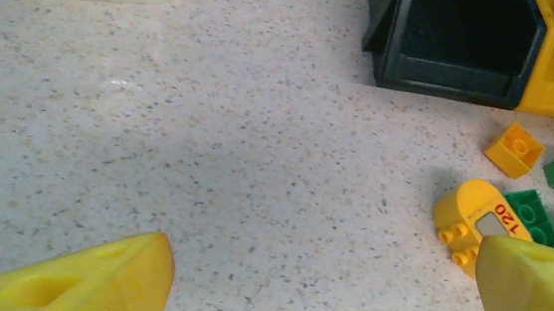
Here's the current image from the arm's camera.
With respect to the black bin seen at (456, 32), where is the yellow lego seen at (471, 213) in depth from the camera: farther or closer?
closer
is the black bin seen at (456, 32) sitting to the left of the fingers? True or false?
false
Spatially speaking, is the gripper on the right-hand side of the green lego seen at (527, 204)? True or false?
false
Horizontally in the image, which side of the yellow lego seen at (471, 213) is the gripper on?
left
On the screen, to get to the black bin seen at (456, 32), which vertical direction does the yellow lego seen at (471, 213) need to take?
up
